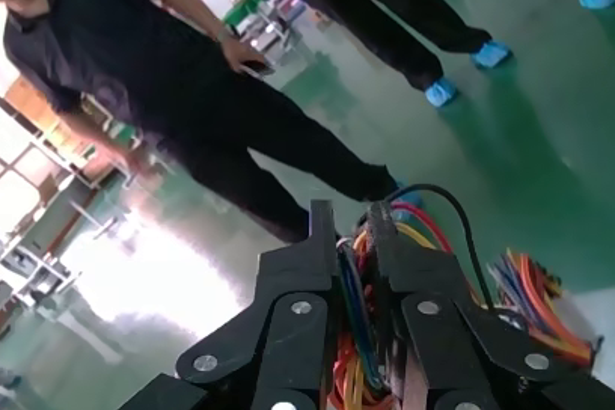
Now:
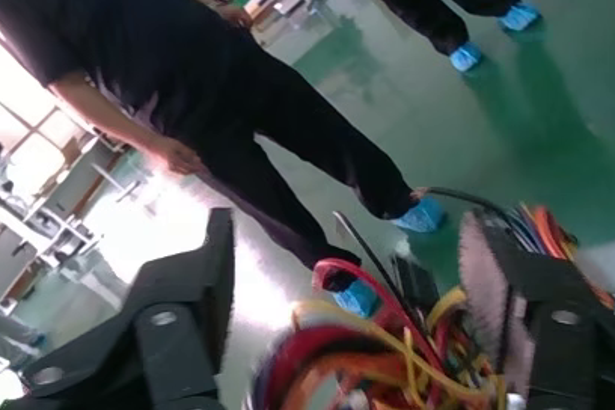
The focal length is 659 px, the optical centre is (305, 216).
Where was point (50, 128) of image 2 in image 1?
[26, 166]
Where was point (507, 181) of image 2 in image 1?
[483, 214]
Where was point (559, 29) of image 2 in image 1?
[530, 65]
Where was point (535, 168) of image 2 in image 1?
[511, 200]
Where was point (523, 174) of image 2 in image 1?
[499, 206]
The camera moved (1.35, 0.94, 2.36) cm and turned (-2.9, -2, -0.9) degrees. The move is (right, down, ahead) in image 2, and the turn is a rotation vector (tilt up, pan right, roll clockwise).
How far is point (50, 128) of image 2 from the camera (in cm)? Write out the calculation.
Same point in image 1: (26, 166)
Lens distortion: small
With the camera's turn undone = (26, 166) rotated by (2.9, 2, 0.9) degrees = (52, 129)
Parallax in x = 52 - 50 = 2 px, too small to triangulate
Depth ≈ 908.6 cm
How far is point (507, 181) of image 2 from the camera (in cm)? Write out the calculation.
Same point in image 1: (483, 214)
Lens distortion: small
With the camera's turn undone = (483, 214) rotated by (2.9, 2, 0.9) degrees = (508, 183)
Parallax in y = 183 - 181 = 2 px, too small to triangulate
Depth ≈ 235.3 cm
